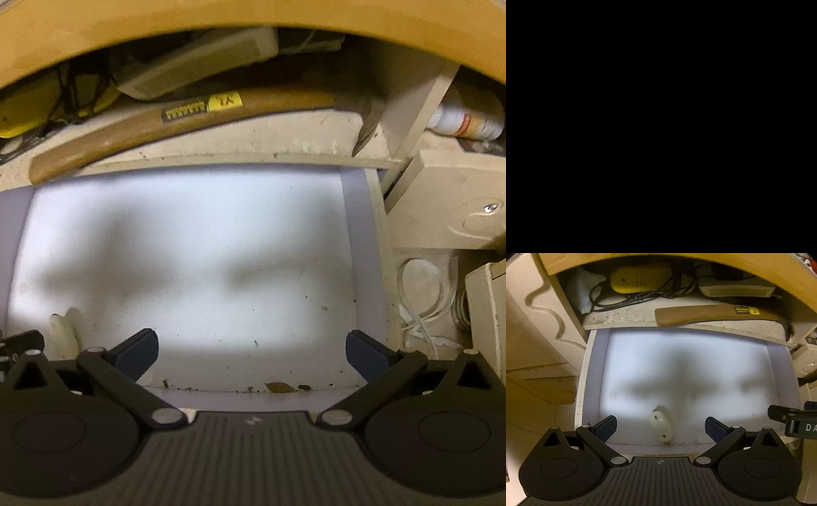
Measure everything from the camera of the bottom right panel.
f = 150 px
Prompt: Could you estimate how far the open white drawer seen at (591, 377) is from the camera in cm?
Response: about 21.5 cm

Prompt: Tell me how much more distant the point at (739, 420) is than the wooden hammer handle seen at (710, 313). [cm]
Response: about 5.8 cm

Prompt: I'm wondering how far the point at (565, 365) is from the wooden hammer handle seen at (710, 313). [cm]
Response: about 35.0 cm

